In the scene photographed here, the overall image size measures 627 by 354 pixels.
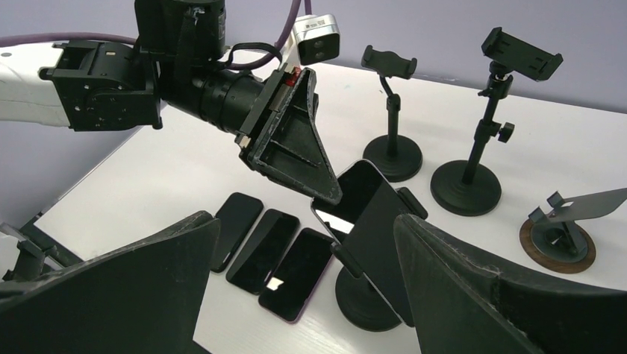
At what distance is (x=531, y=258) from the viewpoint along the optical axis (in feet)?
1.55

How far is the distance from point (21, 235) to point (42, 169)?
0.15 m

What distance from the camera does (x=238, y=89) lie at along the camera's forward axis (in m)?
0.29

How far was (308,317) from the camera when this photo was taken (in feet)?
1.54

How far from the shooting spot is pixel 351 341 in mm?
441

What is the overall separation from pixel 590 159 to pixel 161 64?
67.8 cm

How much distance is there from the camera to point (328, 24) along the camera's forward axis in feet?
0.98

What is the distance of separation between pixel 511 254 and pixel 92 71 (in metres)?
0.56

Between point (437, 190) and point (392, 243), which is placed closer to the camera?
point (392, 243)

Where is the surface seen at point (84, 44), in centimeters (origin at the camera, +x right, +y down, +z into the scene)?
(-20.3, -11.8, 28.0)

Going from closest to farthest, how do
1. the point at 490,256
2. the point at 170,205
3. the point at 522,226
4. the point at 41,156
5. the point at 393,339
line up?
the point at 490,256, the point at 393,339, the point at 522,226, the point at 170,205, the point at 41,156

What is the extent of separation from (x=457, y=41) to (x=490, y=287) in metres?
0.73

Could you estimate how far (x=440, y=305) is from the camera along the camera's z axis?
97mm

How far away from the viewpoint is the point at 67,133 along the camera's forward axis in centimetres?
73.2

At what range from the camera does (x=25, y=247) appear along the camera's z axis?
458 millimetres

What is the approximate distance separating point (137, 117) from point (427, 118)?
56.6cm

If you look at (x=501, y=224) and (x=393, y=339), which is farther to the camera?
(x=501, y=224)

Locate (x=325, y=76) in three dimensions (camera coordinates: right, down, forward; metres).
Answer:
(0.030, -0.261, 0.833)

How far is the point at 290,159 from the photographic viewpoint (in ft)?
0.91

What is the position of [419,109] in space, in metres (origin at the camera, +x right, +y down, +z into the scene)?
(0.230, -0.148, 0.702)

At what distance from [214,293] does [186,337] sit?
0.44 metres

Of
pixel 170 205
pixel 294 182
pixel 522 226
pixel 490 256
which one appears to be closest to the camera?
pixel 490 256

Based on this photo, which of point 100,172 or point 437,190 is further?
point 100,172
